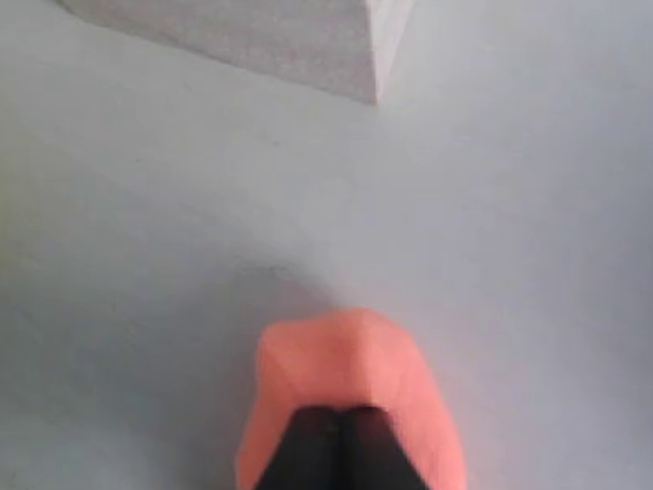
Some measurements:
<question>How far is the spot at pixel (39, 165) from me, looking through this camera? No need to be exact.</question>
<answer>13 cm.</answer>
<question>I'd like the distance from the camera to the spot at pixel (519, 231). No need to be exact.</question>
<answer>12 cm.</answer>
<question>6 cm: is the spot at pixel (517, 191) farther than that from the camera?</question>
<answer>Yes.</answer>
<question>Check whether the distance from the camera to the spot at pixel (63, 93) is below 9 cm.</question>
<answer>No.</answer>
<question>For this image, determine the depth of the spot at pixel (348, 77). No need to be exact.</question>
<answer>12 cm.</answer>
